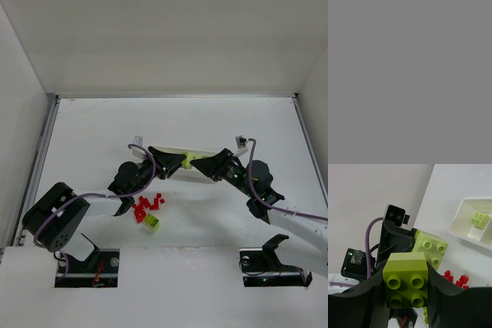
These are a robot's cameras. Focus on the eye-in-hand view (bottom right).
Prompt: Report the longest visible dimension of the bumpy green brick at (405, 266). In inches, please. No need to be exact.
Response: 2 inches

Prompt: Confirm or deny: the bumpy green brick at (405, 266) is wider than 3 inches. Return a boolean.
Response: false

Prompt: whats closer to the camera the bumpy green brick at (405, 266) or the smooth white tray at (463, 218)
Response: the bumpy green brick

